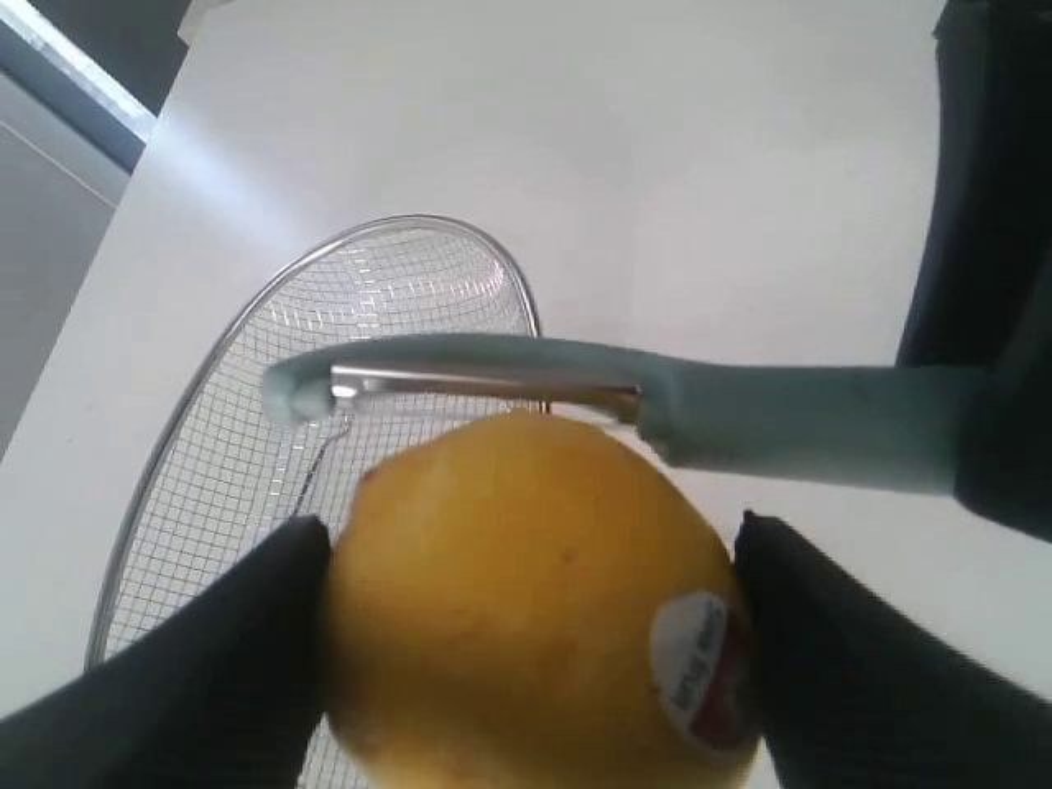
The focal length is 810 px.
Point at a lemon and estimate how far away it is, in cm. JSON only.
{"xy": [530, 600], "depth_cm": 9.1}
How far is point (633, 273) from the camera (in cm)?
38.1
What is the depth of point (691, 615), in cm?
9.4
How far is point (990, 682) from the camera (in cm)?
7.6
